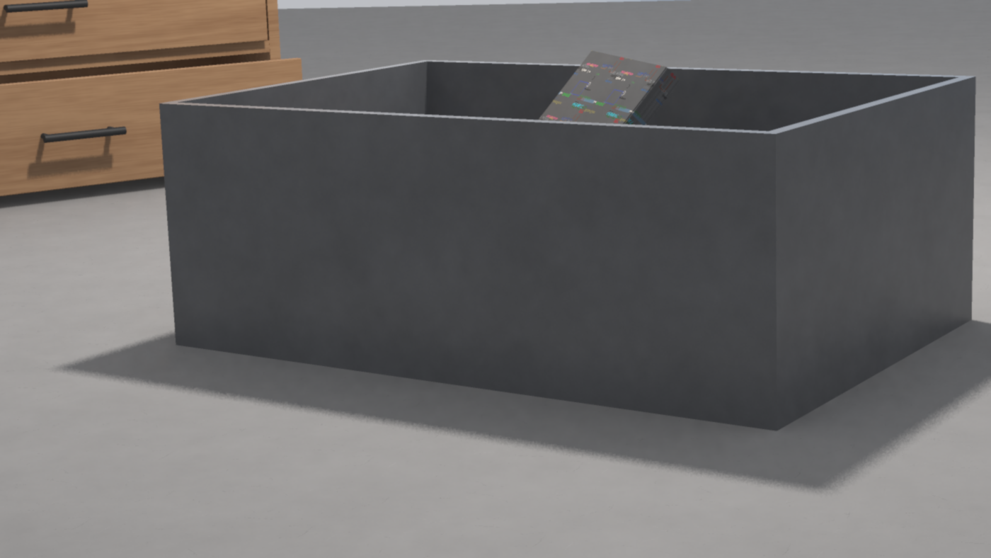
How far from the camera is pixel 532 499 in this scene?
128.0 cm

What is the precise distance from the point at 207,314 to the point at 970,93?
70.2cm

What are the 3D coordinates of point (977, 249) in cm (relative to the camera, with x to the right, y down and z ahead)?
(51.4, -3.1, 205.3)

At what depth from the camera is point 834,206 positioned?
1.47 meters

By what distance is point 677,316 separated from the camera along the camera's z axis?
4.745 feet

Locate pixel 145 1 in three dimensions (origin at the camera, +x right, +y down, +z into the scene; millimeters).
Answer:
(-492, -390, 2706)

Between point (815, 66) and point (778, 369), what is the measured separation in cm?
265.9

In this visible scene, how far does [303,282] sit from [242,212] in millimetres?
86

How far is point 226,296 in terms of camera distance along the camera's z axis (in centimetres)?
170.1

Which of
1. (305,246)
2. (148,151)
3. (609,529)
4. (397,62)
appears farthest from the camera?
(397,62)

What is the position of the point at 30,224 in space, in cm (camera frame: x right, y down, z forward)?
(-58.3, -6.9, 241.4)

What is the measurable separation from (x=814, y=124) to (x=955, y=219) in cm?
31.4

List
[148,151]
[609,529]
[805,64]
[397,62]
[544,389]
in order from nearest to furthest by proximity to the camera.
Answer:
[609,529] < [544,389] < [148,151] < [805,64] < [397,62]

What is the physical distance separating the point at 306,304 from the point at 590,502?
46.0 cm

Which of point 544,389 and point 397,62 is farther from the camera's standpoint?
point 397,62

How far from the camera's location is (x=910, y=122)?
157.9 centimetres

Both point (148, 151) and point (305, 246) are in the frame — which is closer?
point (305, 246)

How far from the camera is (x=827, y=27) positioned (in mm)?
4928

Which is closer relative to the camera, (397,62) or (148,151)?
(148,151)

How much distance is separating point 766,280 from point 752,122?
0.44 m

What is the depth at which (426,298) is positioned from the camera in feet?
5.17

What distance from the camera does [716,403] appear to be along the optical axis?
1.44 m

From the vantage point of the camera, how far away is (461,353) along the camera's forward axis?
156.7 centimetres
